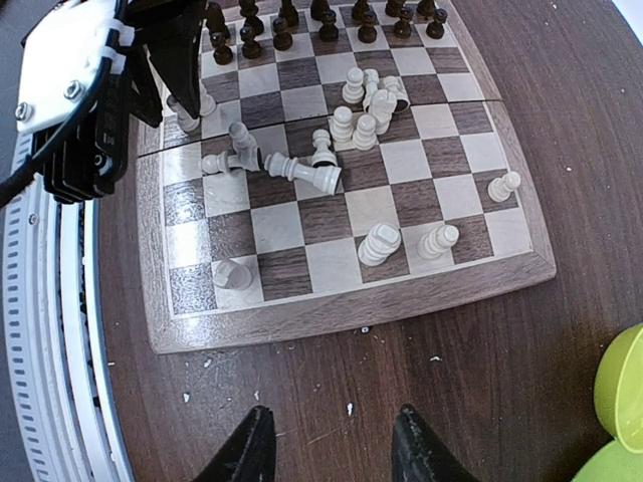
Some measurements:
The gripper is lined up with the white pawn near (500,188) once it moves 11.4 cm right and 3.5 cm up.
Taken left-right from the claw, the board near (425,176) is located 6.4 cm right.
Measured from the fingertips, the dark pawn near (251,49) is 25.5 cm away.
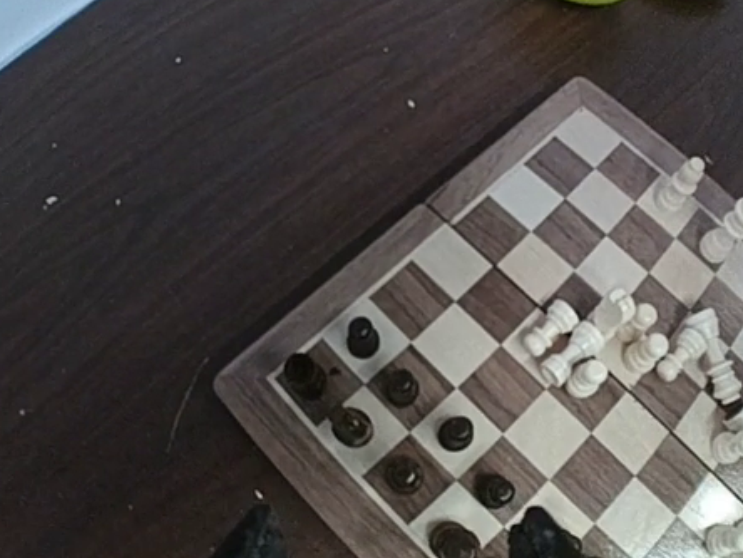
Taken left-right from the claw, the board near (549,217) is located 8.1 cm right.
